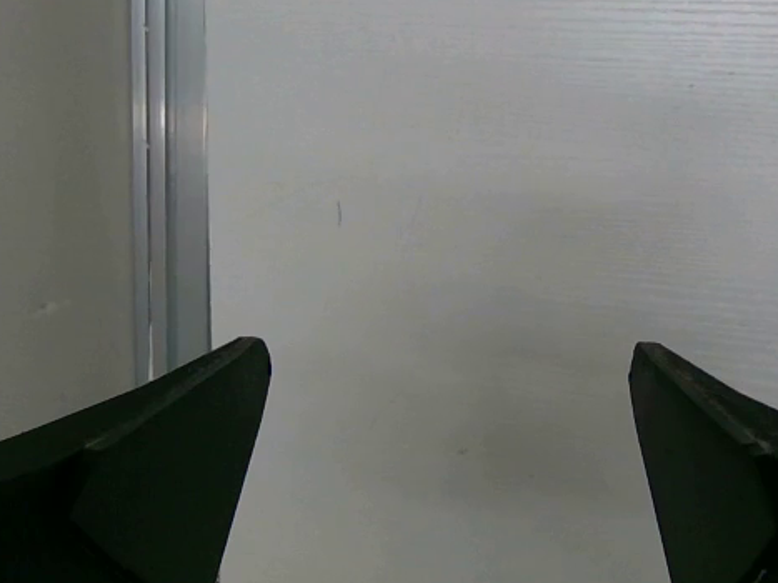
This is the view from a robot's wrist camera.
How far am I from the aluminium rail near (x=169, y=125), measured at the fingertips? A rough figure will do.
Roughly 32 centimeters.
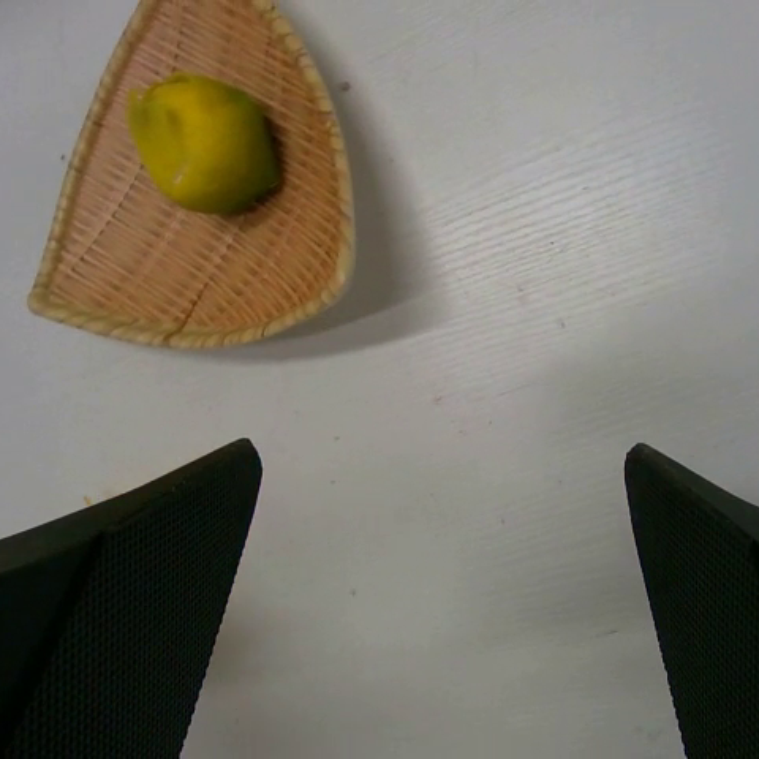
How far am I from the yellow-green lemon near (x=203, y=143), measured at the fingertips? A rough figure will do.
Roughly 24 centimeters.
